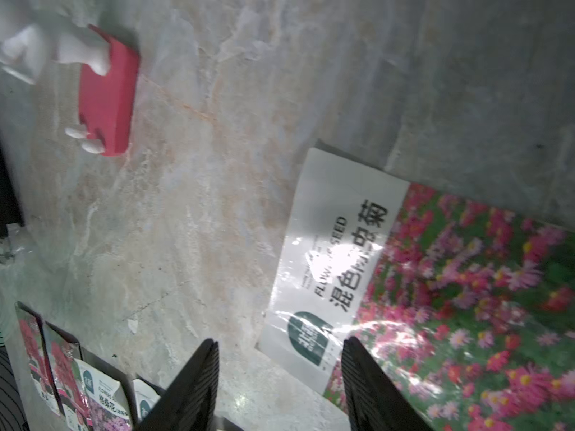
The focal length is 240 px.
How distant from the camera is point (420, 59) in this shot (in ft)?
0.299

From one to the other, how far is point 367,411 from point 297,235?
0.070 meters

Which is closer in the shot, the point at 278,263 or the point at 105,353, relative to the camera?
the point at 278,263

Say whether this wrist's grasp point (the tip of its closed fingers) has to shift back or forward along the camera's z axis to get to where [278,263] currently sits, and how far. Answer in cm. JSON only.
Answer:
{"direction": "forward", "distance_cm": 3.8}

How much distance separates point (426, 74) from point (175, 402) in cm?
12.8

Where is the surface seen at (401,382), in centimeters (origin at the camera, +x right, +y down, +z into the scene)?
(5.2, 7.2, 11.6)

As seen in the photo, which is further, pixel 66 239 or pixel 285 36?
pixel 66 239

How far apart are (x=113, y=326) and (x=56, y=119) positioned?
19.9 centimetres

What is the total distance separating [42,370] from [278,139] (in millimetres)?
536

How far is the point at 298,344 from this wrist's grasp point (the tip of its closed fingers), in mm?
48

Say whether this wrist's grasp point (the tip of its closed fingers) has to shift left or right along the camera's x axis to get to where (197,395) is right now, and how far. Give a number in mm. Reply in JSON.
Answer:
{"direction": "left", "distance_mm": 25}

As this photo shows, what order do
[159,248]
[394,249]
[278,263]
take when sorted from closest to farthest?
[394,249]
[278,263]
[159,248]

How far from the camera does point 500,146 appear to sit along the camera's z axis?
0.283 feet

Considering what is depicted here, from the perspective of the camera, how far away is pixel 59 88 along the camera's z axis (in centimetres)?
20.8

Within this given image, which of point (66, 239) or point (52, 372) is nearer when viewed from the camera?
point (66, 239)

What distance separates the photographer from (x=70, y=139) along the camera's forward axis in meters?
0.214

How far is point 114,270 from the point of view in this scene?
0.219 m

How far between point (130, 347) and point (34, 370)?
35.1 cm

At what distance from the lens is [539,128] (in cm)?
8.1

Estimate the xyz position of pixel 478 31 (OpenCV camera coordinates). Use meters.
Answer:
(0.063, -0.057, 0.083)

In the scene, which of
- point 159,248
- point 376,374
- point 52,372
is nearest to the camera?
point 376,374

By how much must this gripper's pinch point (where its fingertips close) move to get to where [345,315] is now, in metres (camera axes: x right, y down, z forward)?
(0.033, -0.004, 0.026)

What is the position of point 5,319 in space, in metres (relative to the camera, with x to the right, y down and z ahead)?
(-0.561, 0.193, 0.451)

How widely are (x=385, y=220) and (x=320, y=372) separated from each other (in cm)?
8.7

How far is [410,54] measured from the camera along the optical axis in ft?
0.302

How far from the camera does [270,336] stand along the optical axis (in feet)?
0.481

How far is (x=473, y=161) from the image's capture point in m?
0.090
